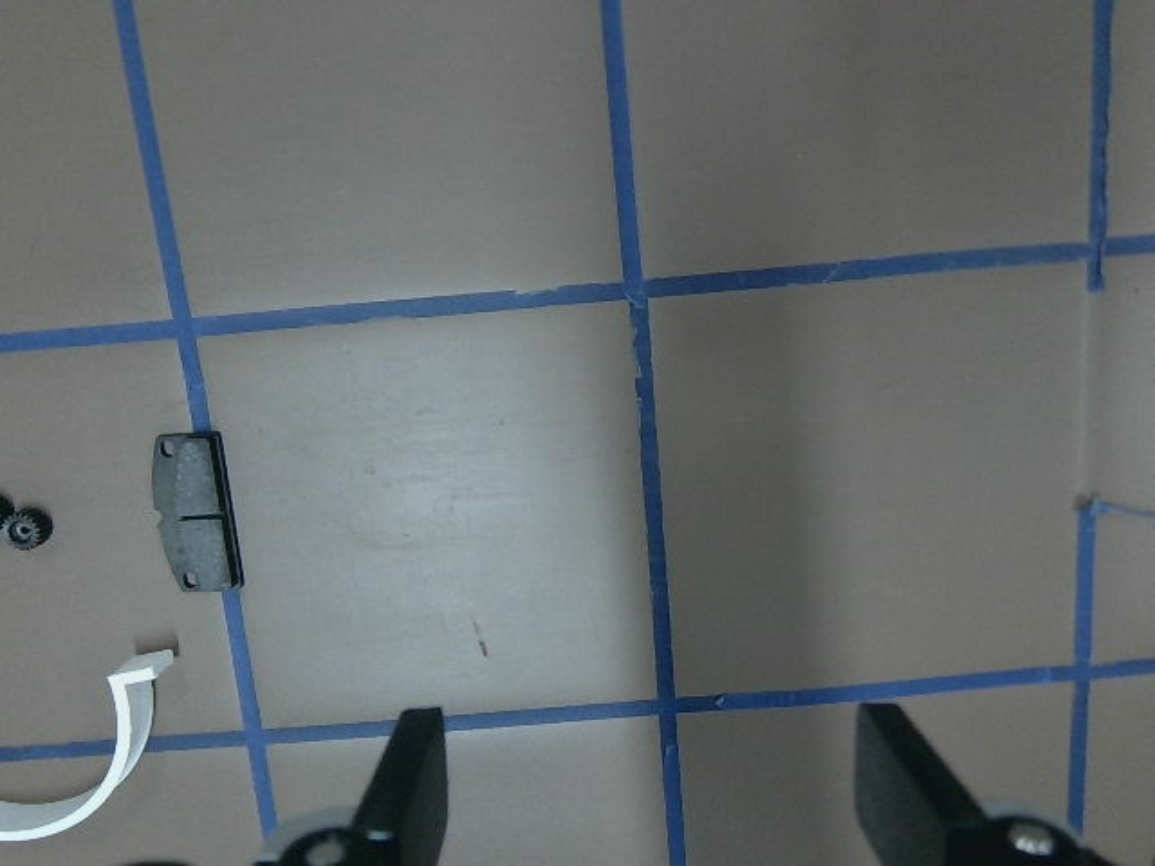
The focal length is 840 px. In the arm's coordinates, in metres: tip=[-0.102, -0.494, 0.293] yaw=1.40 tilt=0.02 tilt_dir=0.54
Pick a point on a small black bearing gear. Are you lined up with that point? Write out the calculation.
Small black bearing gear: at (26, 527)
Where the gripper would land: (601, 469)
Error right in the picture ≈ -0.318 m
Error up in the picture ≈ -0.023 m
Picture right, in the arm's axes = (cos(yaw), sin(yaw)) = (cos(1.40), sin(1.40)) = (0.170, 0.985)
Picture up, in the arm's axes = (-sin(yaw), cos(yaw)) = (-0.985, 0.170)
Move = error right × picture right + error up × picture up = -0.318 × (0.170, 0.985) + (-0.023) × (-0.985, 0.170) = (-0.031, -0.317) m
Target = tip + move = (-0.102, -0.494) + (-0.031, -0.317) = (-0.133, -0.811) m
Distance to move = √((-0.031)² + (-0.317)²) = 0.319 m
Lined up (within 0.02 m)? 0.319 ≥ 0.02, so no
